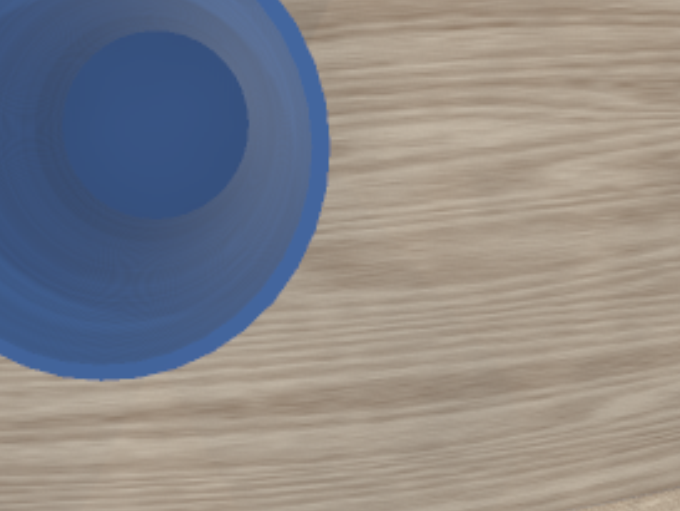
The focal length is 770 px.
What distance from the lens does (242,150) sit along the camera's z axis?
20.2cm

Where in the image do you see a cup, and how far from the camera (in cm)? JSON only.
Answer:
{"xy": [100, 145], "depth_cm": 19.8}

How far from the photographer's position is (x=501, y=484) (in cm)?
23.7

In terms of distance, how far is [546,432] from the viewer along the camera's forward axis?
23.4 cm

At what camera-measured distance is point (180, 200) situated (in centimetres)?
20.3

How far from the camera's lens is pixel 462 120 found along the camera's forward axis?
0.21m

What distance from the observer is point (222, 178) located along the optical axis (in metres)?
0.20
